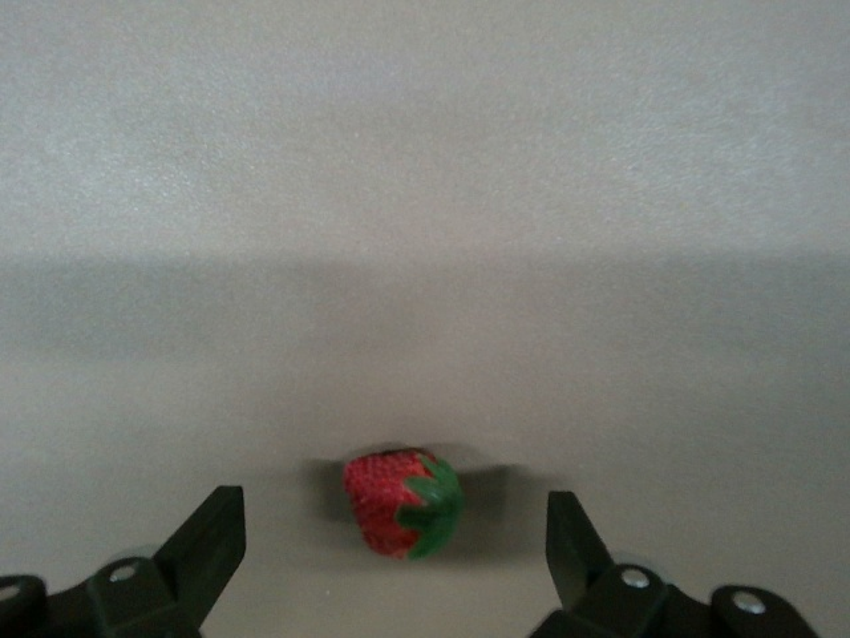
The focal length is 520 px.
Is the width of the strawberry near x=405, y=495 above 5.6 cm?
no
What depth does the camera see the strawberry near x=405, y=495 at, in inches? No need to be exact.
6
